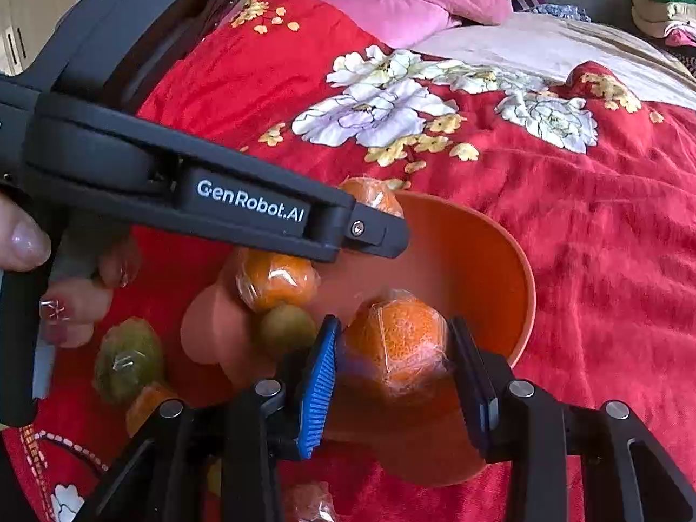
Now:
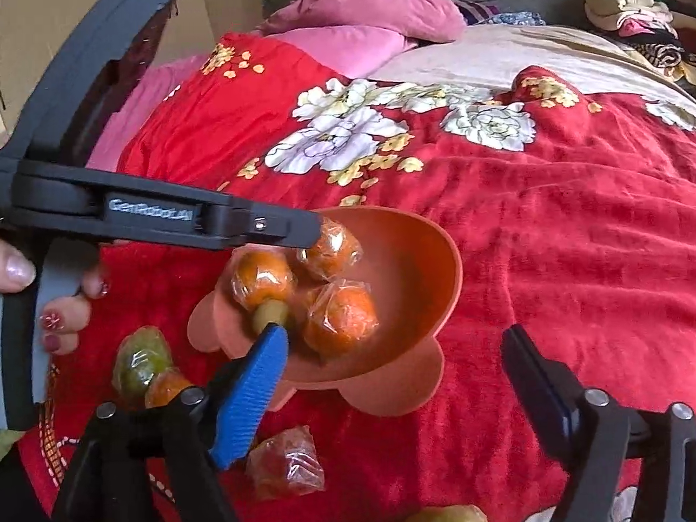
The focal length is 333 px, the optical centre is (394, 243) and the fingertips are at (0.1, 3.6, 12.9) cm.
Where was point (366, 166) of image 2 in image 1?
[412, 146]
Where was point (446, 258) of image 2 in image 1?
[517, 276]
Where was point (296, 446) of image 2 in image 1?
[311, 507]
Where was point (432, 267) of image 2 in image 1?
[495, 284]
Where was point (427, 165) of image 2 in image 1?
[483, 155]
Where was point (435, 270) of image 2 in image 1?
[498, 289]
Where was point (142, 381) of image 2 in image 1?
[128, 388]
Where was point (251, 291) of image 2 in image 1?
[260, 292]
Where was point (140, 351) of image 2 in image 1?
[125, 351]
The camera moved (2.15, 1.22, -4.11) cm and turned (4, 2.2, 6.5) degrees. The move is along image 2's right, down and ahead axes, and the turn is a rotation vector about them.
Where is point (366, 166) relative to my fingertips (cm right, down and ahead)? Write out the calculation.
Match in image 1: (412, 146)
Lens distortion: small
Without the rotation = (412, 146) rotated by (-4, -2.2, -6.5) degrees = (389, 170)
Parallax in x = 389 − 366 = 23 px
Pixels from centre = 389 − 394 = -5 px
Depth = (focal length × move right − pixels from centre × move ahead) ÷ parallax = (333 × 2.15 − (-5) × (-4.11)) ÷ 23 = (715.95 − 20.55) ÷ 23 = 695.4 ÷ 23 = 30.2 cm
Right of the camera = (x − centre x) × depth ÷ focal length = (366 − 394) × 30.2 ÷ 333 = -2.5 cm
Down from the camera = (y − centre y) × depth ÷ focal length = (166 − 243) × 30.2 ÷ 333 = -7.0 cm
Offset = (right, down, depth) − fingertips = (-2.5, -7.0, 30.2) − (0.1, 3.6, 12.9) = (-2.6, -10.6, 17.3) cm
Between the fingers? no
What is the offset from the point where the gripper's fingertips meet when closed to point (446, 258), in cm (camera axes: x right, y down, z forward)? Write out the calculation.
Match in image 1: (517, 276)
Lens distortion: small
Without the rotation = (517, 276) rotated by (-4, -2.2, -6.5) degrees = (508, 286)
Parallax in x = 508 − 446 = 62 px
Pixels from centre = 508 − 394 = 114 px
Depth = (focal length × move right − pixels from centre × move ahead) ÷ parallax = (333 × 2.15 − 114 × (-4.11)) ÷ 62 = (715.95 − (-468.54)) ÷ 62 = 1184.49 ÷ 62 = 19.1 cm
Right of the camera = (x − centre x) × depth ÷ focal length = (446 − 394) × 19.1 ÷ 333 = 3.0 cm
Down from the camera = (y − centre y) × depth ÷ focal length = (258 − 243) × 19.1 ÷ 333 = 0.9 cm
Offset = (right, down, depth) − fingertips = (3.0, 0.9, 19.1) − (0.1, 3.6, 12.9) = (2.9, -2.7, 6.2) cm
Between the fingers? no
